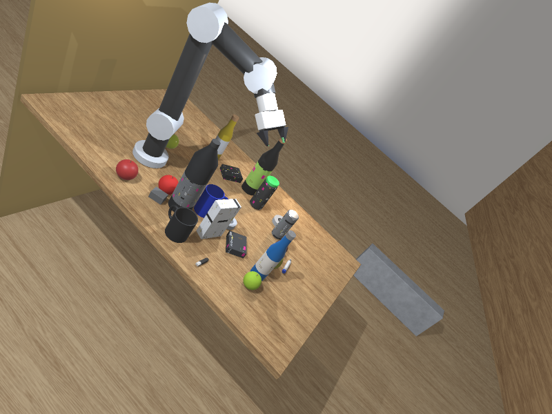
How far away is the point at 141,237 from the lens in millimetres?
2060

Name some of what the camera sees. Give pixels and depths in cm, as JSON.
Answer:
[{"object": "bottle", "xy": [273, 255], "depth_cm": 125.3}, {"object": "box", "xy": [236, 244], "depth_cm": 135.8}, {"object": "jar", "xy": [264, 192], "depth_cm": 156.2}, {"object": "can", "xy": [285, 224], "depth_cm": 150.4}]

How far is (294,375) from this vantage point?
197.7 cm

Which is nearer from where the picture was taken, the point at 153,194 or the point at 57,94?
the point at 153,194

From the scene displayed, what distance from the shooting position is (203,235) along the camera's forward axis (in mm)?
1310

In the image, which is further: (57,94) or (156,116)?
(57,94)

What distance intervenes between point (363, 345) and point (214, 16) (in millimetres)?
2095

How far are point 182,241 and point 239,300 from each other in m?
0.272

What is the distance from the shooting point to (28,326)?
1.469 m

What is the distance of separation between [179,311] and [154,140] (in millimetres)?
906

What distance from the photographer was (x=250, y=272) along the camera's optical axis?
1.262 metres

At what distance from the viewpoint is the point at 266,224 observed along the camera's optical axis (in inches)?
62.48

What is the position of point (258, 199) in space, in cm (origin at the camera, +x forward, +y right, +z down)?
(158.7, -7.4, -3.1)

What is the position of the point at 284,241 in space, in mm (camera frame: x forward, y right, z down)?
(1232, 28, 112)

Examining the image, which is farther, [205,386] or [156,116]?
[205,386]

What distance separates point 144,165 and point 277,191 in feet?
2.126

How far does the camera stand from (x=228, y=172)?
1.657 m

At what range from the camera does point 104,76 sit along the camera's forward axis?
1.566m
